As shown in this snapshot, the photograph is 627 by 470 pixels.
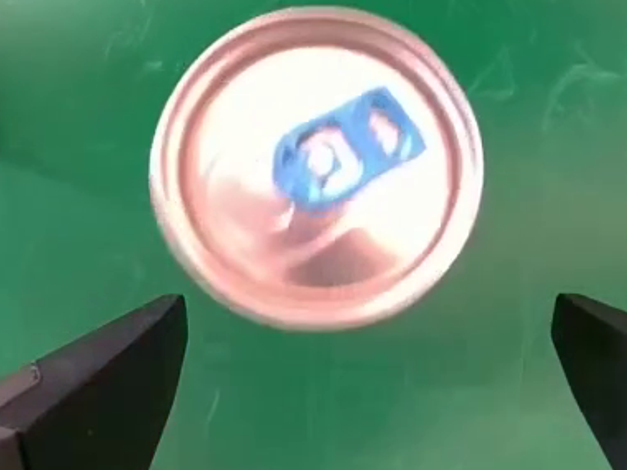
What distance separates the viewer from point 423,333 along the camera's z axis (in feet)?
0.712

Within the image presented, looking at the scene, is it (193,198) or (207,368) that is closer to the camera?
(193,198)

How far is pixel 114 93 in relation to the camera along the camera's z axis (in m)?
0.235

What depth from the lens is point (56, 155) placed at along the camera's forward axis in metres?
0.231

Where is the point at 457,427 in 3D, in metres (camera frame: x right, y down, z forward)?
(0.058, 0.077, 0.211)

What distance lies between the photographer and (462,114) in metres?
0.093

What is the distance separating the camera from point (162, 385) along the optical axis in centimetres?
9.5

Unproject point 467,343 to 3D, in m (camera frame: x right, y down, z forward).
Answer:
(0.063, 0.044, 0.216)

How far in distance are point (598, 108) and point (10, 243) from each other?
259 millimetres

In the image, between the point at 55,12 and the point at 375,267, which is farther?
the point at 55,12

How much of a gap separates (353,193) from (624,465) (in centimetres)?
6.3

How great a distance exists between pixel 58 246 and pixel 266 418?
11.0 centimetres

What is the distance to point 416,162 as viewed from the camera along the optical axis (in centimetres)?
9.2

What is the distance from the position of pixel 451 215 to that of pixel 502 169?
151mm

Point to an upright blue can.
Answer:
[315,164]

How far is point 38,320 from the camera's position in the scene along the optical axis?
21.9 cm

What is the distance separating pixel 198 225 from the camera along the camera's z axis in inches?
3.42

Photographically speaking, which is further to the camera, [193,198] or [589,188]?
[589,188]
